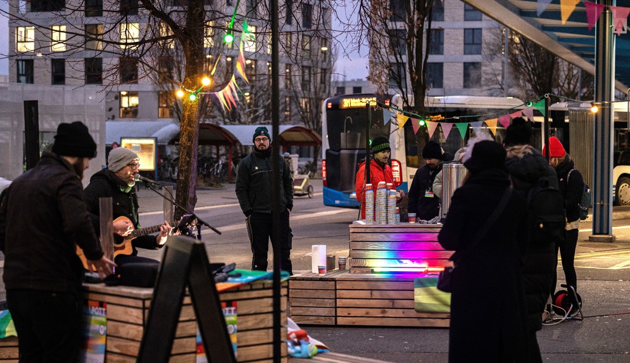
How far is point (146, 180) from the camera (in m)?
6.641
